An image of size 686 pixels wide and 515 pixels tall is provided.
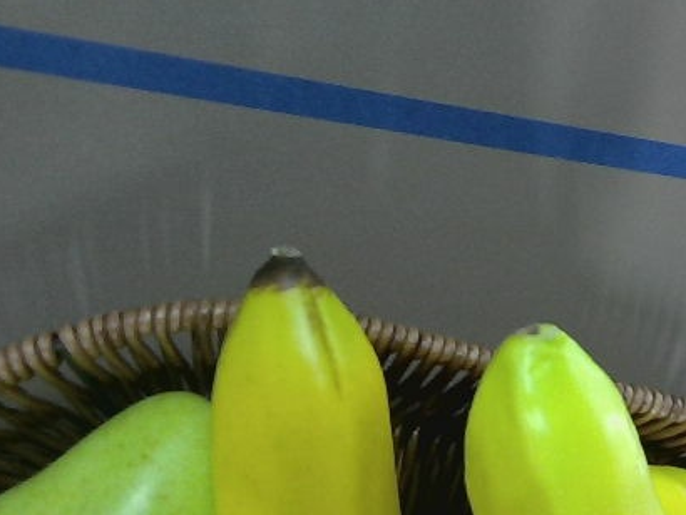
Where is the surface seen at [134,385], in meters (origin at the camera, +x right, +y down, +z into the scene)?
(-0.051, 0.032, 0.198)

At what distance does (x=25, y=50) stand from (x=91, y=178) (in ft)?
0.114

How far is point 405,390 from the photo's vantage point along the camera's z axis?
0.679 feet

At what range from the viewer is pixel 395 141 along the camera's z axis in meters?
0.221

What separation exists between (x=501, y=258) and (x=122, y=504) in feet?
0.408

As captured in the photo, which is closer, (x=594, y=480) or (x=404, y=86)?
(x=594, y=480)

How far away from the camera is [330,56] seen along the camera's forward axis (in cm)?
21.5

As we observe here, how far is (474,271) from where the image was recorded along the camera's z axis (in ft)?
0.755

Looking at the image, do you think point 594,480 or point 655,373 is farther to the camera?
point 655,373

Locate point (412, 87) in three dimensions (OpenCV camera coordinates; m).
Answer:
(0.020, -0.048, 0.219)

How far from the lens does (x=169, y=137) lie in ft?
0.697

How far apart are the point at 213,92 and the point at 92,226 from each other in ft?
0.157

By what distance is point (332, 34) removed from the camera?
0.702 ft

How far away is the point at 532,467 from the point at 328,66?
0.125m

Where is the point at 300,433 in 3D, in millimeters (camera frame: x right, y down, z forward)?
(-8, 35, 152)

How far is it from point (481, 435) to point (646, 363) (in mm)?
119

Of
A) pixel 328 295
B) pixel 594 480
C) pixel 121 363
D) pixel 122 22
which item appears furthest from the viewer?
pixel 122 22

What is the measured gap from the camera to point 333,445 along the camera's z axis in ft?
0.501

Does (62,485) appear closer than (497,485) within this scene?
No

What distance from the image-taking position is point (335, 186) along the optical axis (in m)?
0.220

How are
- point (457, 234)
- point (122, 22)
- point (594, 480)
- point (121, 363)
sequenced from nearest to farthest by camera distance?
point (594, 480), point (121, 363), point (122, 22), point (457, 234)

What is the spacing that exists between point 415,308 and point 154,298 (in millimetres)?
74

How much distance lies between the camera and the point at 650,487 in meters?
0.148
